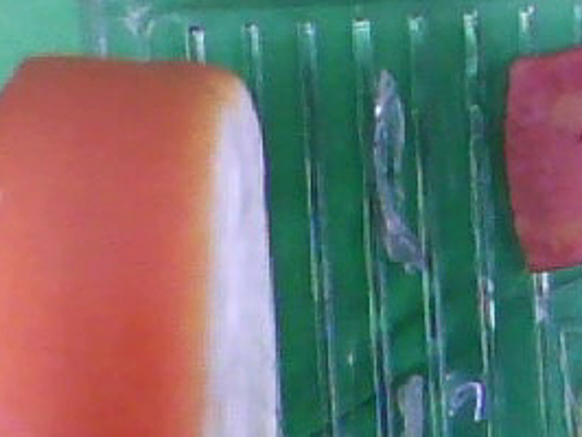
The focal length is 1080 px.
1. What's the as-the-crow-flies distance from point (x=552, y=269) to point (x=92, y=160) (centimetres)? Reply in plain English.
As the crow flies, point (x=552, y=269) to point (x=92, y=160) is 15.3 centimeters.
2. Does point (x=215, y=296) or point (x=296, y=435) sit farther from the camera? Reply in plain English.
Given point (x=215, y=296) and point (x=296, y=435), the farther one from the lens is point (x=296, y=435).
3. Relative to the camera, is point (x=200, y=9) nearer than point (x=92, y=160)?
No
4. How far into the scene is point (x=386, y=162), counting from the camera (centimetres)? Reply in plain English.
From where the picture was taken, point (x=386, y=162) is about 21.7 centimeters away.
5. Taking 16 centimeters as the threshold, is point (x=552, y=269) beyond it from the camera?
Yes
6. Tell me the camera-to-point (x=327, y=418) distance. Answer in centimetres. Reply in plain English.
Looking through the camera, point (x=327, y=418) is about 21.5 centimeters away.
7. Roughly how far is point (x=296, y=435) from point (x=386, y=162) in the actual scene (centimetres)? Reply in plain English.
Straight-line distance, point (x=296, y=435) to point (x=386, y=162): 5.8 centimeters.
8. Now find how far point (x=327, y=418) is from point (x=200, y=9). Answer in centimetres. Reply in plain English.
The Euclidean distance from point (x=200, y=9) to point (x=327, y=418) measures 8.5 centimeters.
